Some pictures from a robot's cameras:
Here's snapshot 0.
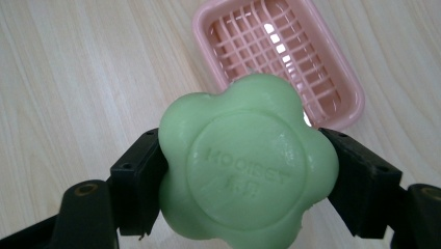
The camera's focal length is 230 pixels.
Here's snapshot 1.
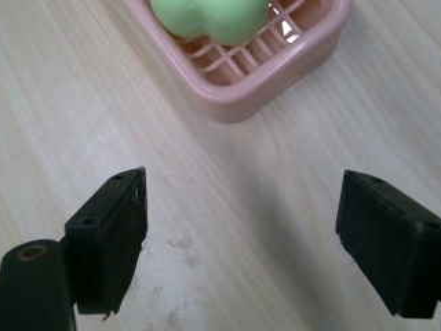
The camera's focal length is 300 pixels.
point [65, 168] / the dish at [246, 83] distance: 11.5 centimetres
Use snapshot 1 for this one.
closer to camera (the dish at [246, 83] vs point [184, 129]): the dish at [246, 83]
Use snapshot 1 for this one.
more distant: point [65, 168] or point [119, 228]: point [65, 168]
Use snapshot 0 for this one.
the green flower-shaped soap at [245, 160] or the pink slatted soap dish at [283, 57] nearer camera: the green flower-shaped soap
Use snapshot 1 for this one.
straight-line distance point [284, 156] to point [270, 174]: 1.2 centimetres
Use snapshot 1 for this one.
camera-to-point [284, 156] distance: 15.6 centimetres
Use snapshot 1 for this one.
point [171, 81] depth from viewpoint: 16.7 centimetres
